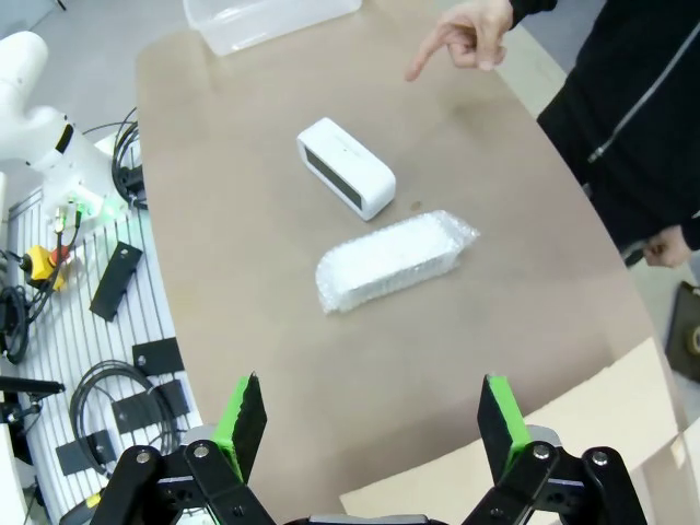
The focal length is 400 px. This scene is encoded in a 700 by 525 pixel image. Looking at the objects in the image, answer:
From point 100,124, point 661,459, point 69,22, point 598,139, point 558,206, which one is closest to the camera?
point 661,459

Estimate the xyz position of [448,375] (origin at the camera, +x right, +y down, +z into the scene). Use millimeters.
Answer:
(115, 122, 443)

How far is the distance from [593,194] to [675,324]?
1.249 meters

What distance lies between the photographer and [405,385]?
444 mm

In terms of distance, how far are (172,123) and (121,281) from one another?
0.306m

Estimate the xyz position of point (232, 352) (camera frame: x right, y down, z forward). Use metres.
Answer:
(-0.147, 0.101, 0.472)

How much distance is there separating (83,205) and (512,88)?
179.8 cm

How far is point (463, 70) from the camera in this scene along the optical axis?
1.893 feet

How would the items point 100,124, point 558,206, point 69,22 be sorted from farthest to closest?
point 69,22 → point 100,124 → point 558,206

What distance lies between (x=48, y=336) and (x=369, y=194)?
726mm

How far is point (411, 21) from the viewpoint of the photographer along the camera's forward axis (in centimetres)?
62.3

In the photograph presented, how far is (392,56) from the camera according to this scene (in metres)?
0.596

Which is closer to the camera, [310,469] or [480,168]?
[310,469]

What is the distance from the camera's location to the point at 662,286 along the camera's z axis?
1.369 metres

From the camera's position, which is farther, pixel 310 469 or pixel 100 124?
pixel 100 124

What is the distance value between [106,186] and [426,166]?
63.3cm

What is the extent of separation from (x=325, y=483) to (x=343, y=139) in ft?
1.353

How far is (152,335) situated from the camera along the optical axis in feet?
2.099

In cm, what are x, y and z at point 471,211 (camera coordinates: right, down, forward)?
(15.9, -7.8, 50.1)

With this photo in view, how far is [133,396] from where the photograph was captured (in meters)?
0.597

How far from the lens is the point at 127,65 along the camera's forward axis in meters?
1.911

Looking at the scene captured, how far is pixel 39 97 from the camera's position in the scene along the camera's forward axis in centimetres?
195.4

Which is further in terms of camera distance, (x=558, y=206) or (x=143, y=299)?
(x=143, y=299)
